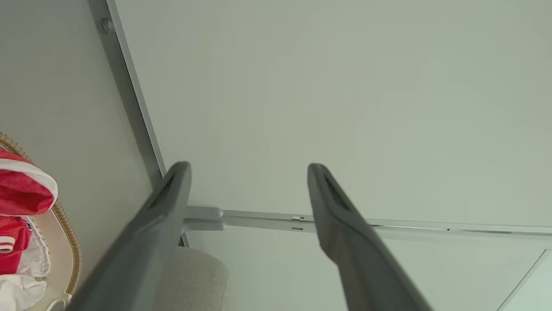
Question: Looking at this photo, what's the depth of pixel 268,233 in mm? No need to be exact. Format: JSON
Answer: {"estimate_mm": 1006}

Question: What's the camera's distance to pixel 462,161 in mm? No need to be exact. Format: JSON
Answer: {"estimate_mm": 752}

Question: Depth to pixel 149,58, please. In mm, please. No need to be exact. Format: JSON
Answer: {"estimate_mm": 703}

Question: Find the depth of pixel 526,256. In mm, please. No need to be exact. Format: JSON
Answer: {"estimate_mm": 866}

Question: In this picture, how far from the camera is pixel 149,91 in mm? No need to be exact. Format: JSON
Answer: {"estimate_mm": 747}

Question: Does pixel 292,118 fall at a range of less than 2000 millimeters from the camera? Format: JSON
Answer: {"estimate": true}

Question: In this picture, how far from the camera is pixel 83,87 in mm? No need to be exact. Format: JSON
Answer: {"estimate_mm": 653}

